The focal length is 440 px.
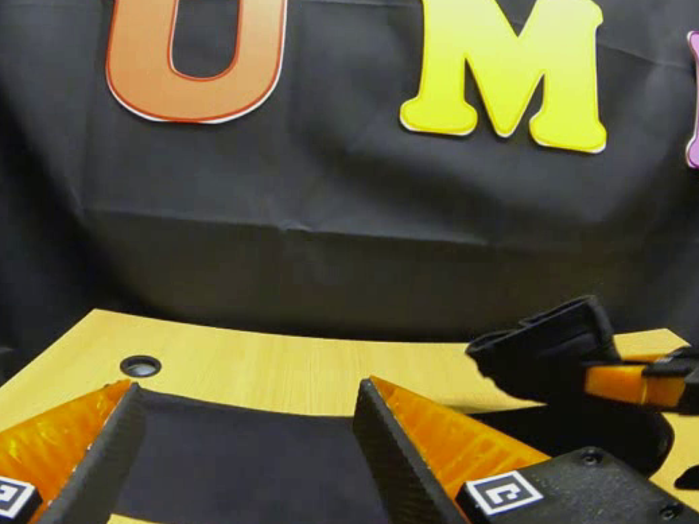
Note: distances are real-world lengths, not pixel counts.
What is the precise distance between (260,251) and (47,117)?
0.380 m

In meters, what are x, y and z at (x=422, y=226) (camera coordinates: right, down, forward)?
(0.096, -0.049, 0.553)

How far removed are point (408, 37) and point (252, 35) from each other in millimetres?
203

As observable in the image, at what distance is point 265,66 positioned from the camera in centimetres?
48.1

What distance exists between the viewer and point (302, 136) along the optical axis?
509 millimetres

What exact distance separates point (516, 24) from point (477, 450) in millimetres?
606

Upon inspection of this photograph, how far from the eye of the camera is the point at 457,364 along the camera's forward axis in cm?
57.2

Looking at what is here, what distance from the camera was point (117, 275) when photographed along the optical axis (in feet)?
1.816

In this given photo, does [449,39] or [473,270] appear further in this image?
[473,270]

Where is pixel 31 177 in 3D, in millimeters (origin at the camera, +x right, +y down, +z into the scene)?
(-459, -133, 491)

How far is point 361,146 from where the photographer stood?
51.7cm

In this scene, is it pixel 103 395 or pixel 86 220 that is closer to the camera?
pixel 103 395

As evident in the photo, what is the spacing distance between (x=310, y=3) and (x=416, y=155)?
10.43 inches

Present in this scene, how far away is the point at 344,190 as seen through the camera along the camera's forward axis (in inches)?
20.91

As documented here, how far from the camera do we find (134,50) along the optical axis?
18.05 inches

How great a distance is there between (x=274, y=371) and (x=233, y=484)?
200 mm

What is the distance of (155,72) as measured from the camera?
1.545ft

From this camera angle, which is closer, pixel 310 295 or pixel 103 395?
pixel 103 395

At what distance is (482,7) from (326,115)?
287 mm

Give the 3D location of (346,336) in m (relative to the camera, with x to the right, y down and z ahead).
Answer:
(-0.001, 0.119, 0.601)

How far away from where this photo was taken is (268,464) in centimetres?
34.3
